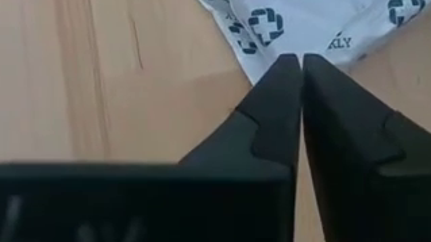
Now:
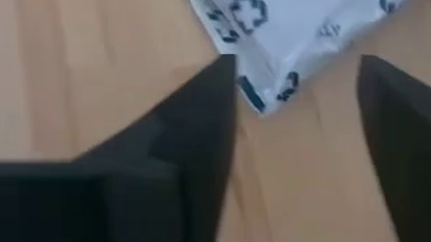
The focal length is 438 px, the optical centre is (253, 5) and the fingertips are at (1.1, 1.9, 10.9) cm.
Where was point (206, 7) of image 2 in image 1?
[228, 21]
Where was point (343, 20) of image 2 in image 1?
[355, 33]
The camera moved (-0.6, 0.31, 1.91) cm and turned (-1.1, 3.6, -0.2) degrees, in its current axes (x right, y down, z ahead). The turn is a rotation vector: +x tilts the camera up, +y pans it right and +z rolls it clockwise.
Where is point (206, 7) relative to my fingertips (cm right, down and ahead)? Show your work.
Match in image 1: (228, 21)
Lens distortion: small
Without the rotation = (228, 21) rotated by (1.1, -3.6, 0.2) degrees = (200, 13)
Disparity in x = 200 - 206 = -6 px, too small to triangulate
Estimated depth ≈ 26.8 cm
Right of the camera = (x - centre x) · depth / focal length = (206 - 253) · 26.8 / 438 = -2.9 cm
Down from the camera = (y - centre y) · depth / focal length = (7 - 5) · 26.8 / 438 = 0.1 cm
Offset = (right, down, depth) - fingertips = (-2.9, 0.1, 26.8) - (1.1, 1.9, 10.9) = (-4.0, -1.8, 15.9) cm
Between the fingers? no
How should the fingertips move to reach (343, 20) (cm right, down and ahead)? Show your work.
Match in image 1: (355, 33)
Lens distortion: small
Without the rotation = (355, 33) rotated by (1.1, -3.6, 0.2) degrees = (326, 25)
Disparity in x = 326 - 343 = -17 px
Pixels from centre = 326 - 253 = 73 px
Depth = (focal length · move right - pixels from centre · move ahead) / disparity = (438 · (-0.6) - 73 · 1.91) / (-17) = (-262.8 - 139.43) / (-17) = -402.23 / (-17) = 23.7 cm
Right of the camera = (x - centre x) · depth / focal length = (343 - 253) · 23.7 / 438 = 4.9 cm
Down from the camera = (y - centre y) · depth / focal length = (20 - 5) · 23.7 / 438 = 0.8 cm
Offset = (right, down, depth) - fingertips = (4.9, 0.8, 23.7) - (1.1, 1.9, 10.9) = (3.8, -1.1, 12.8) cm
Between the fingers? no
